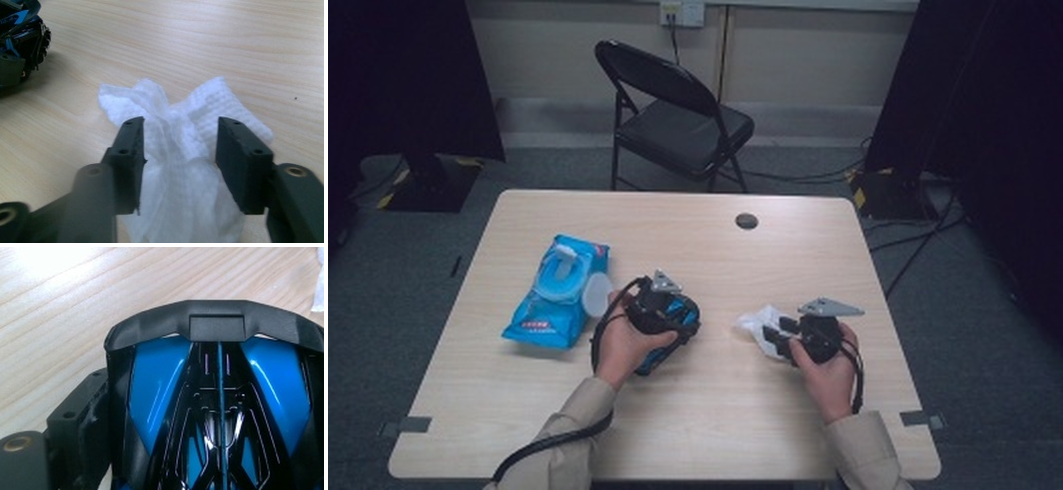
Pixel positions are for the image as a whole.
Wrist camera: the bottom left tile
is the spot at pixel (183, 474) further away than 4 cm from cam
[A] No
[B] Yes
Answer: B
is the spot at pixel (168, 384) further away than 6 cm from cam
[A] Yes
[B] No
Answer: A
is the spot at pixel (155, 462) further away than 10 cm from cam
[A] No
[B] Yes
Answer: A
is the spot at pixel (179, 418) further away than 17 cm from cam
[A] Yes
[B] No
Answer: B
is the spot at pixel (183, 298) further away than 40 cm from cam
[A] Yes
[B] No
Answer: B
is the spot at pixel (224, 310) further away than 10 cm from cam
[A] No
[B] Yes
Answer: A
